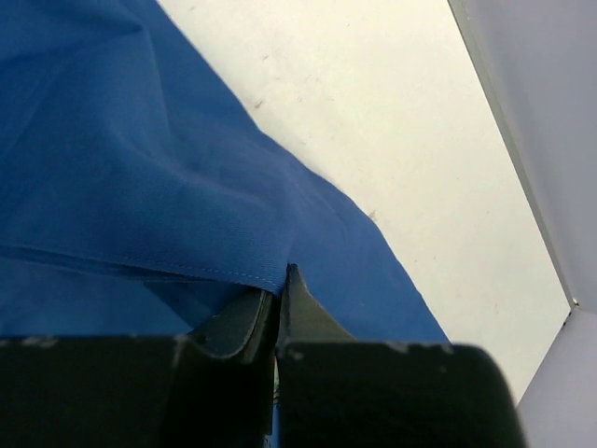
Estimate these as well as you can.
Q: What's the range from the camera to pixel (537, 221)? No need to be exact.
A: About 66 centimeters
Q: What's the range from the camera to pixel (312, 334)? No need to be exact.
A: About 8 centimeters
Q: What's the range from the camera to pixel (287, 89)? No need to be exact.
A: About 35 centimeters
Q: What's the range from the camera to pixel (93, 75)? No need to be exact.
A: About 23 centimeters
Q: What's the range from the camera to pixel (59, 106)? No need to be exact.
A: About 22 centimeters
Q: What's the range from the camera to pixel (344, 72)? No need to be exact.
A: About 38 centimeters
